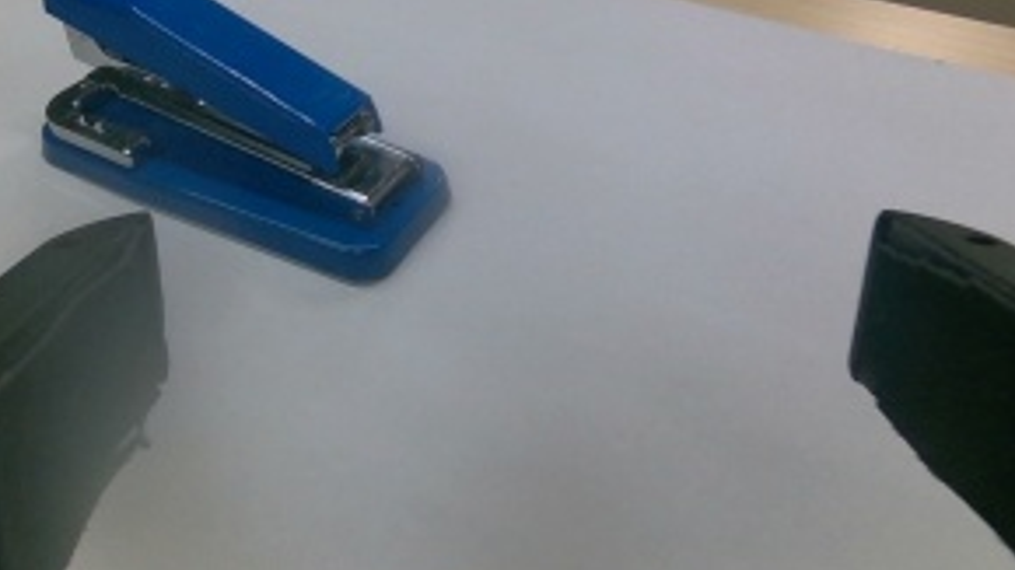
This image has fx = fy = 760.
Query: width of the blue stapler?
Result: Close to 0.06 metres.
